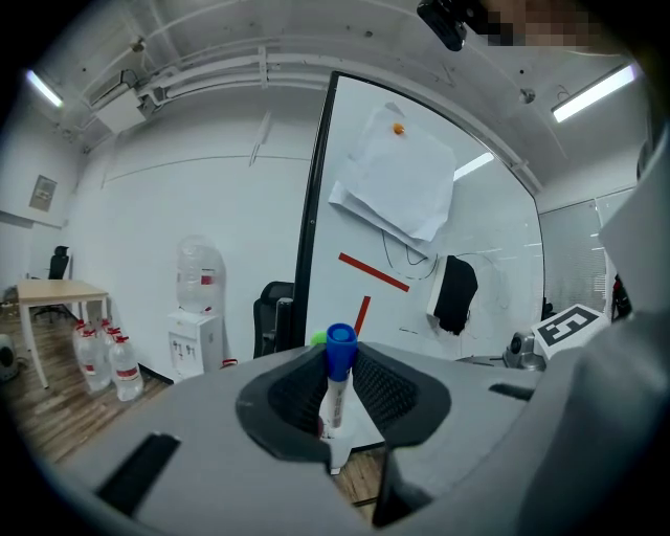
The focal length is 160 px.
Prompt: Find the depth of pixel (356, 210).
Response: Roughly 22.5 cm from the viewpoint.

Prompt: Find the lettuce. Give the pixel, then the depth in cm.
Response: The camera can't see the lettuce from here.

